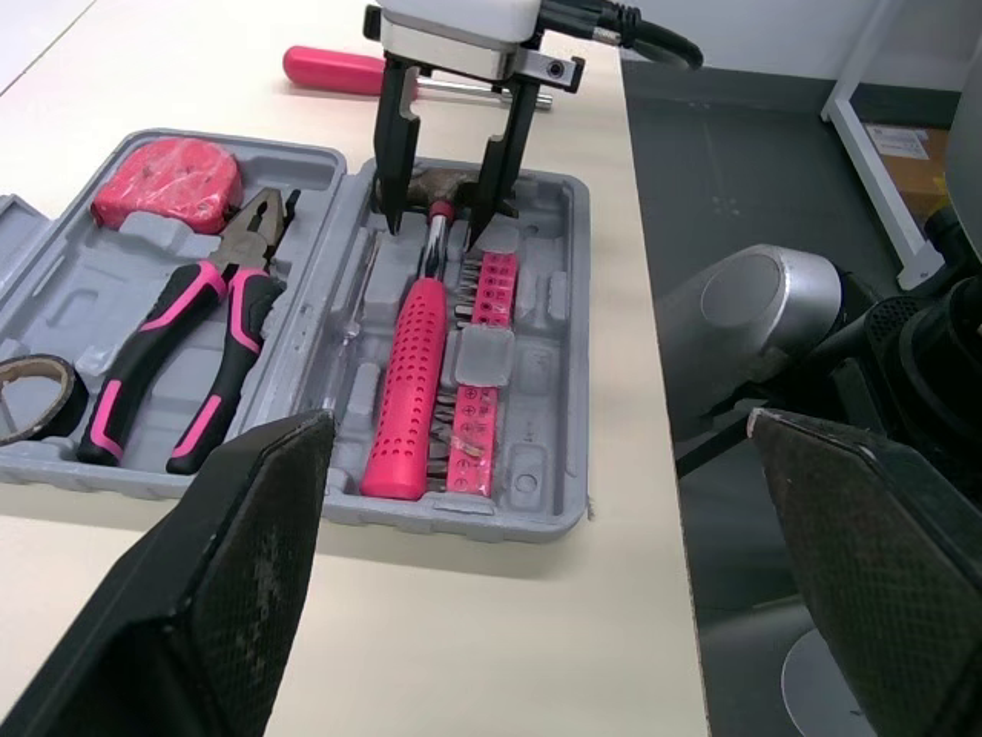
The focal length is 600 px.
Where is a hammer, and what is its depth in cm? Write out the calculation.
Location: (410, 370)
Opposite edges: (395, 330), (445, 338)
Size in pixels = sqrt((445 - 395)^2 + (338 - 330)^2) = 51 px
Actual size ≈ 2.1 cm
Distance = focal length * actual size / size in pixels = 600 * 2.1 / 51 = 24.7 cm
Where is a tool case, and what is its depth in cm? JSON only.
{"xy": [539, 446], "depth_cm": 23.8}
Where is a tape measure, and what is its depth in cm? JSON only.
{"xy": [152, 177], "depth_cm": 29.0}
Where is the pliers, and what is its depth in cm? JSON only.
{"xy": [247, 269], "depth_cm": 26.3}
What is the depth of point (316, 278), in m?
0.260
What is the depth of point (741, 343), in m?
0.374
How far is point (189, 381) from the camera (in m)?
0.239
